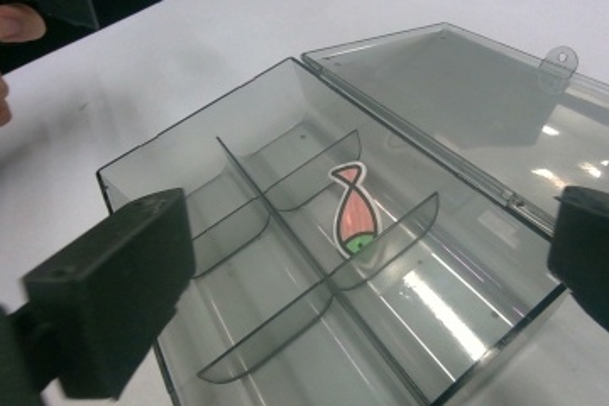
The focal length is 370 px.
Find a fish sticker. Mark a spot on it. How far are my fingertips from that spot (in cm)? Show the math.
Where the fingertips would meet: at (373, 224), depth ≈ 11.2 cm
Fish sticker: at (359, 224), depth ≈ 17.8 cm
Forward = object depth − fingertip depth = 17.8 − 11.2 = 6.6 cm
Right of the fingertips ≈ -0.2 cm
Down from the fingertips ≈ 0.4 cm
Straight-line distance = √(forward² + right² + down²) = √(6.6² + (-0.2)² + 0.4²) = 6.6 cm
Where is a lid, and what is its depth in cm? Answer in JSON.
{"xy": [535, 131], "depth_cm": 20.0}
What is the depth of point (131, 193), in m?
0.201
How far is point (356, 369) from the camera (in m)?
0.147
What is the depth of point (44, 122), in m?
0.319
